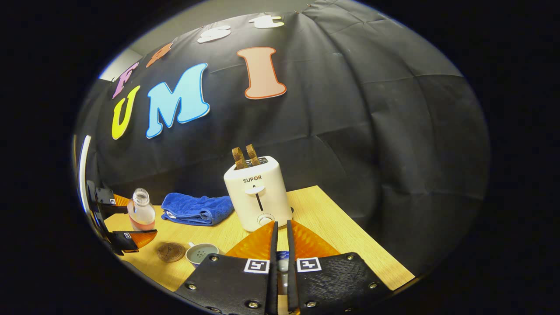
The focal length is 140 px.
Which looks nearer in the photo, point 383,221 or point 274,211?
point 274,211

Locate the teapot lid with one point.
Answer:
(282, 261)

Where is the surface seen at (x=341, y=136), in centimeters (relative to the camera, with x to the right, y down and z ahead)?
(20.4, -9.5, 43.0)

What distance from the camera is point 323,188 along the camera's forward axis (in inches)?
19.73

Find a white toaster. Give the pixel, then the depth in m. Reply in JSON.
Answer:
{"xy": [257, 192], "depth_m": 0.244}

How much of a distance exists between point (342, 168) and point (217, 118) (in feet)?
1.56

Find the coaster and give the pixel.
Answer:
[171,252]

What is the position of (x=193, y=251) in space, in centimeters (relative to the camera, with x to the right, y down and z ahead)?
(-13.1, 15.3, 13.8)

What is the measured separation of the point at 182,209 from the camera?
0.37m

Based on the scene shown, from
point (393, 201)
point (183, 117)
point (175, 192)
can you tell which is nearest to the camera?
point (393, 201)

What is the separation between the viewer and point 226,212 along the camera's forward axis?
36.0 cm

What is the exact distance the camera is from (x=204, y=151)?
17.52 inches

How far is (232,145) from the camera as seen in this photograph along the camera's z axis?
464 millimetres

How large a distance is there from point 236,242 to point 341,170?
0.40m

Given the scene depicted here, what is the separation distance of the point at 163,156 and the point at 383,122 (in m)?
0.77

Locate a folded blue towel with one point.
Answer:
(197, 209)

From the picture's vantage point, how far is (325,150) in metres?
0.47

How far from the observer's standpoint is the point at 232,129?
0.45 meters

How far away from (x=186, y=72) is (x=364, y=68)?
0.68 metres

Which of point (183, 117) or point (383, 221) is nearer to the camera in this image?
point (383, 221)

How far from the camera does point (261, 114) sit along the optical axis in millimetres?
466
